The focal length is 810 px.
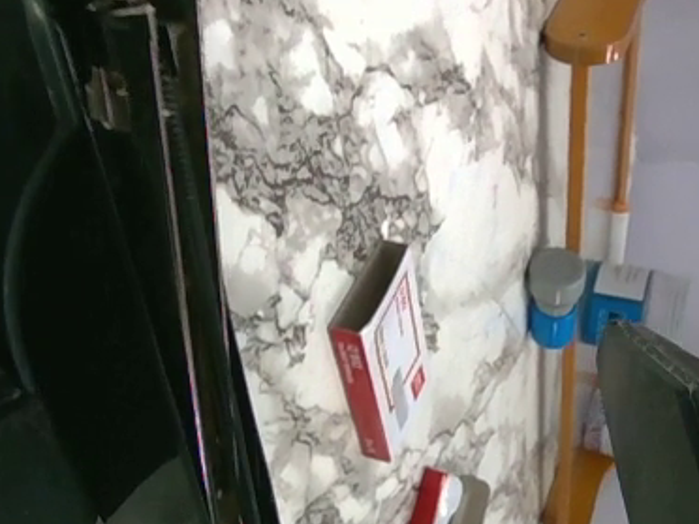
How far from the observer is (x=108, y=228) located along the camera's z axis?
98 mm

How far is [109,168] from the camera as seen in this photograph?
94 millimetres

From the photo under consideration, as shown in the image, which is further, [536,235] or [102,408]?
[536,235]

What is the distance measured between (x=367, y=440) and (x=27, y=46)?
21.3 centimetres

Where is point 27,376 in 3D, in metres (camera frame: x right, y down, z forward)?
(-0.042, 0.015, 0.111)

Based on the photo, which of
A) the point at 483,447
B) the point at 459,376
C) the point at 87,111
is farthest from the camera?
the point at 483,447

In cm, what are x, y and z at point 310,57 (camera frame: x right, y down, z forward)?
(-0.9, -5.0, 20.0)

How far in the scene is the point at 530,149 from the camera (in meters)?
0.43

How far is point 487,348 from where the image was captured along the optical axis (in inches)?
16.52

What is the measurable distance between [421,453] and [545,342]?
7.04 inches

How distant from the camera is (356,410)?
0.27 metres

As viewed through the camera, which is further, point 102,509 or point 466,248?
point 466,248

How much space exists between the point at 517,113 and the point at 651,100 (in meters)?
0.47

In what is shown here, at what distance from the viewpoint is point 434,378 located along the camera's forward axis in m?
0.34

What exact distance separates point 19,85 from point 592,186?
55.0 cm

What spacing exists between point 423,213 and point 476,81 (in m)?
0.07

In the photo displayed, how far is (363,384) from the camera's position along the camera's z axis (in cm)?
25.3

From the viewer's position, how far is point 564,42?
38.9cm

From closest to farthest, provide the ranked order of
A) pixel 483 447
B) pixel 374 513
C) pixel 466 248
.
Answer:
pixel 374 513 < pixel 466 248 < pixel 483 447

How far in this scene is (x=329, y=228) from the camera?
8.97 inches

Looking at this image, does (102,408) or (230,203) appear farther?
(230,203)

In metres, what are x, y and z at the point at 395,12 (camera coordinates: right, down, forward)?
(0.014, -0.074, 0.239)

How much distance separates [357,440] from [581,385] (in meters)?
0.48
